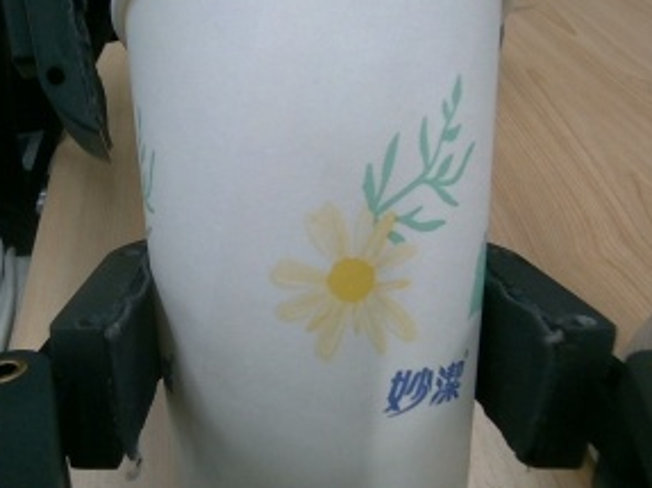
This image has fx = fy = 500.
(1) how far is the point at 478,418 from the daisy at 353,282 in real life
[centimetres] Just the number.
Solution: 16.9
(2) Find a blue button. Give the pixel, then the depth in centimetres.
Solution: No blue button in view.
